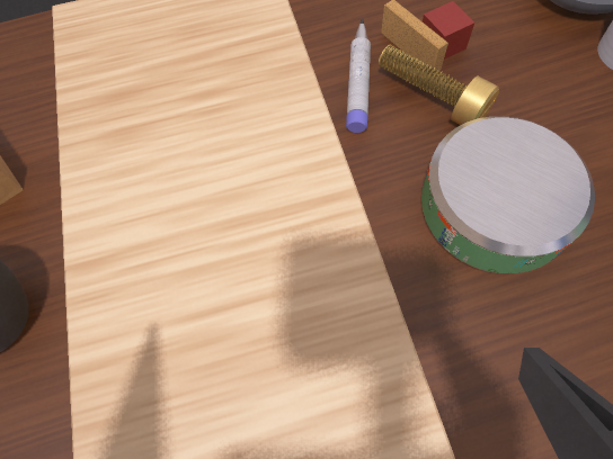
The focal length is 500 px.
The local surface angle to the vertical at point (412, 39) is 0°.
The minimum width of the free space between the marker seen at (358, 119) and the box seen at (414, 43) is 0.5 inches.
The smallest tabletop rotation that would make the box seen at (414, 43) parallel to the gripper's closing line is 53°.
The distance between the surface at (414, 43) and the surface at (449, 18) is 1.1 inches.
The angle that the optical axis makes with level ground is 66°.
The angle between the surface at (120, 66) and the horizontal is 0°.
